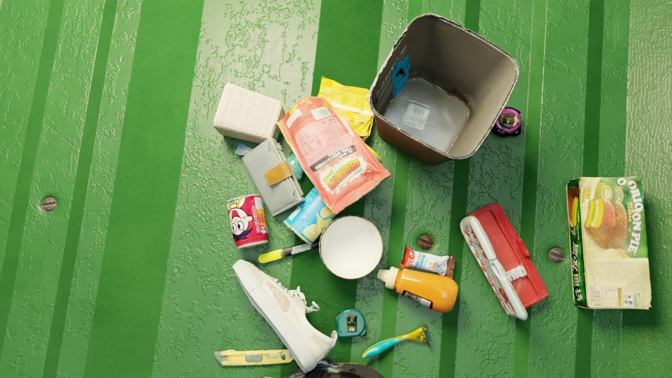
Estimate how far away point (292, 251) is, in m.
0.923
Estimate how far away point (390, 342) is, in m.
0.882
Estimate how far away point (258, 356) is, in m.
0.901
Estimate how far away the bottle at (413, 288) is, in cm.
89.5
